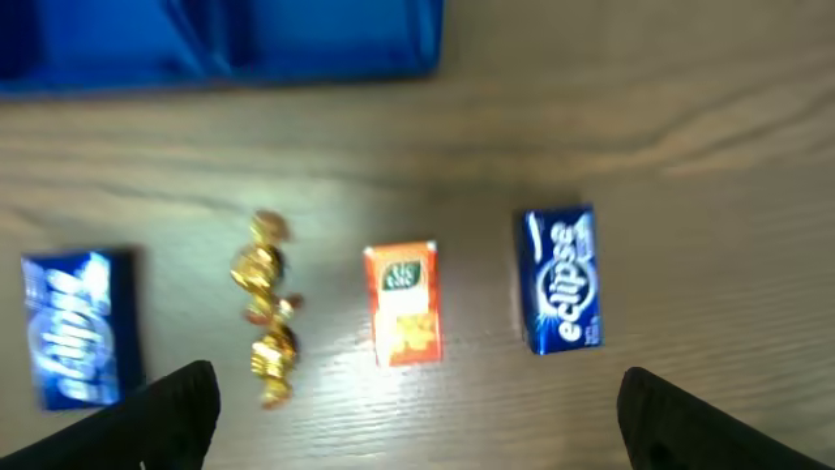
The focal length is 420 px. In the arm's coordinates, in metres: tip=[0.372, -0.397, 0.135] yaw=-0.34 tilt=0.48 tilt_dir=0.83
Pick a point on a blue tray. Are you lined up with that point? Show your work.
Blue tray: pixel (80, 45)
Where the gripper would land: (378, 300)
Gap right in the image ~ -0.143 m
Gap up in the image ~ 0.122 m
Image right, in the arm's axes = (cos(yaw), sin(yaw)) = (cos(-0.34), sin(-0.34)) = (0.943, -0.333)
Image up, in the arm's axes = (-sin(yaw), cos(yaw)) = (0.333, 0.943)
Move = gap right * image right + gap up * image up = -0.143 * (0.943, -0.333) + 0.122 * (0.333, 0.943) = (-0.094, 0.163) m
Target = tip + move = (0.372, -0.397) + (-0.094, 0.163) = (0.278, -0.234) m
Distance to move = sqrt((-0.094)**2 + 0.163**2) = 0.188 m
Lined up (within 0.02 m)? 0.188 >= 0.02, so no
